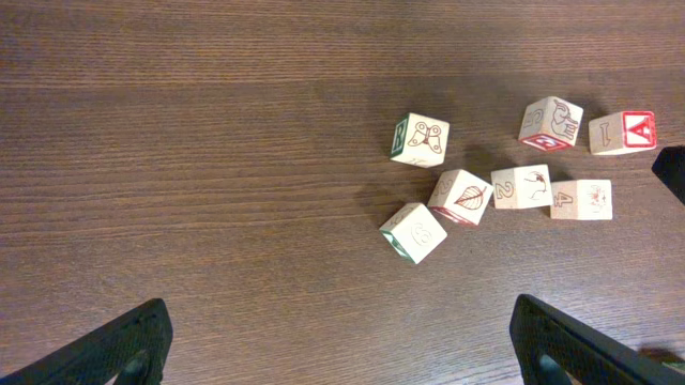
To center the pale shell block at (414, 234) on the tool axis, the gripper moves 0.049 meters to the right and 0.057 meters down.
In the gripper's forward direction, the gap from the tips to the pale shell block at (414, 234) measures 0.130 meters.
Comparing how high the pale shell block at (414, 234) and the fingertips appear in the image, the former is higher.
